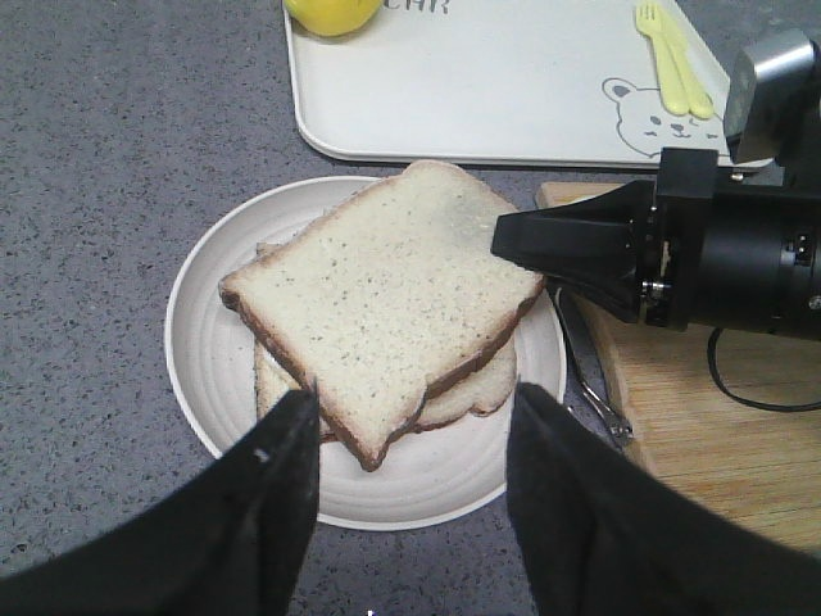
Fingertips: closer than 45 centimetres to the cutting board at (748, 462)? Yes.
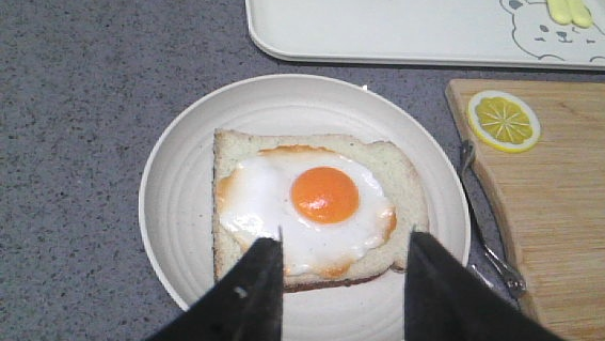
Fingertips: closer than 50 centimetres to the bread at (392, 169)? Yes.
